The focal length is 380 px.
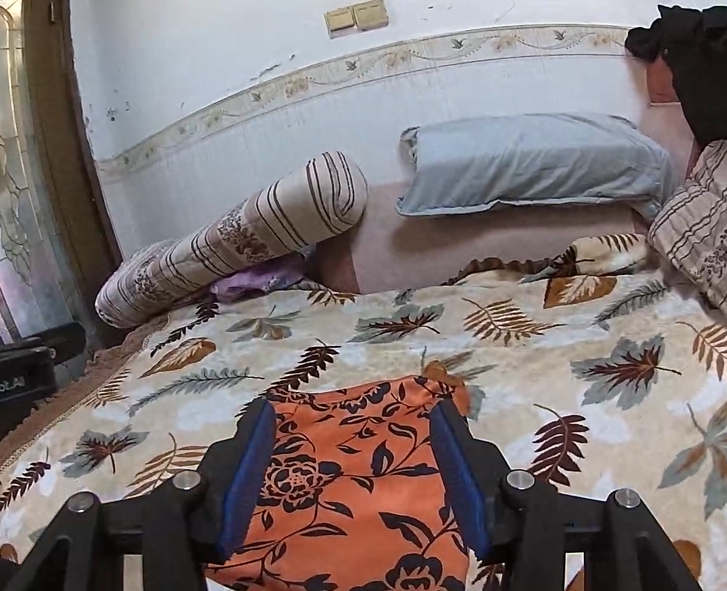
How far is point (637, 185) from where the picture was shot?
1.909 feet

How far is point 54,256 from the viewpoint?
0.933 meters

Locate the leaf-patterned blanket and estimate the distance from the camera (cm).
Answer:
(619, 427), 31.2 cm

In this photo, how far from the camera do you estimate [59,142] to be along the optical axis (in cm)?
92.7

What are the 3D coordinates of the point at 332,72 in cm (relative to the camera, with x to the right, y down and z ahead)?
(-8.3, -62.9, 93.2)

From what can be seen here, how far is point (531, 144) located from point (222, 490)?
0.739 metres

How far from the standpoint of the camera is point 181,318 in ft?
2.780

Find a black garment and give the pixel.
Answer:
(711,58)

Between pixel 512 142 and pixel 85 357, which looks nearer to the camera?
pixel 512 142

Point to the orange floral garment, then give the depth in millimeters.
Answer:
(343, 494), 268 millimeters

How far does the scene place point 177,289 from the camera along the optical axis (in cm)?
80.2

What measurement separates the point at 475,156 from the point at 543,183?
139mm

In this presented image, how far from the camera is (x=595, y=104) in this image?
31.74 inches

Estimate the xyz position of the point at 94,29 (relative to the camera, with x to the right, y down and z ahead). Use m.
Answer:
(-1.083, -1.110, 0.957)

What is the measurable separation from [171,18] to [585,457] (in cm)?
155.9

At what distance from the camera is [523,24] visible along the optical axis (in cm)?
77.0

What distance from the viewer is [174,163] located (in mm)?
1126

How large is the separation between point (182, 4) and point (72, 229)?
87.4cm

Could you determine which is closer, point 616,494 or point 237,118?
point 616,494
